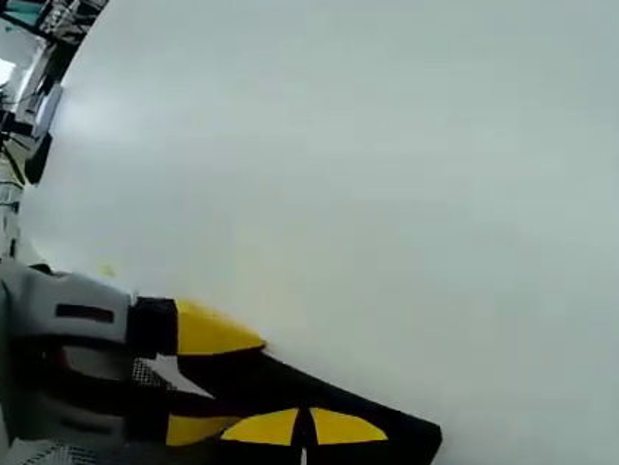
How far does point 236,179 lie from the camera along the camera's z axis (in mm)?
184

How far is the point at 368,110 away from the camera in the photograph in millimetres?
156

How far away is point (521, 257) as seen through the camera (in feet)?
0.377

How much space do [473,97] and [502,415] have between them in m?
0.156

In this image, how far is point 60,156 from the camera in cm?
35.6

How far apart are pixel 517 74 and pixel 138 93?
322 mm

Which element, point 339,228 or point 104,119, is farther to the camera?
point 104,119

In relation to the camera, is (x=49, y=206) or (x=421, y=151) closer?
(x=421, y=151)

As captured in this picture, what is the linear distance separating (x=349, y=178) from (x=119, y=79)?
1.098 feet

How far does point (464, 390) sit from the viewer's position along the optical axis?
114 millimetres

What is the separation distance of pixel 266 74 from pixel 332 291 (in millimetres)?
149

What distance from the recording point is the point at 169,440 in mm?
110

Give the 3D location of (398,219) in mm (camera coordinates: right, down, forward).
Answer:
(41, -7, 141)

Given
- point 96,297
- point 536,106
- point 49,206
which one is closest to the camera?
point 96,297

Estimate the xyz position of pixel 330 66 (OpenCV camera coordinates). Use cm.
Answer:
(1.3, -10.2, 17.0)

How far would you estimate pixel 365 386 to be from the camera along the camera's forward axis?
13.3 centimetres

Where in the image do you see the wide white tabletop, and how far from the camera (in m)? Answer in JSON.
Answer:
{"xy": [424, 138], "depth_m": 0.141}

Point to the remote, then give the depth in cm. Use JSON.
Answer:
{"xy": [292, 390], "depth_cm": 12.5}

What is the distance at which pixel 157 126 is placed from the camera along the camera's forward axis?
0.233 m
